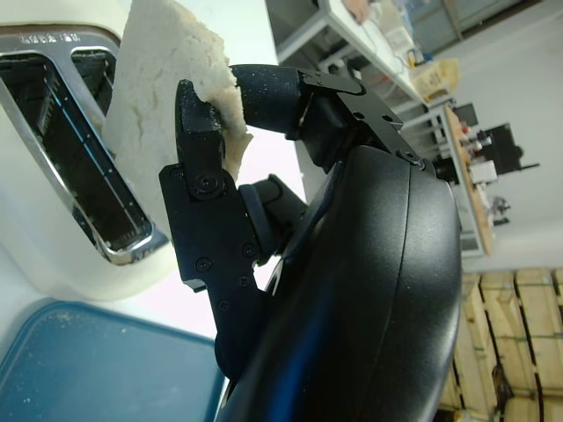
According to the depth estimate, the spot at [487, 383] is 2.26 m from the camera.
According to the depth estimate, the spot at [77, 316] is 0.28 m from the camera.
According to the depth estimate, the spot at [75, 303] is 0.27 m from the camera.
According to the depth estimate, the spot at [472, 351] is 2.32 m from the camera.
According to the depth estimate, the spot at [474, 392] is 2.33 m from the camera.
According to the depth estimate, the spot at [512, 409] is 2.31 m from the camera.
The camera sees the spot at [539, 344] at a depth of 2.34 m.
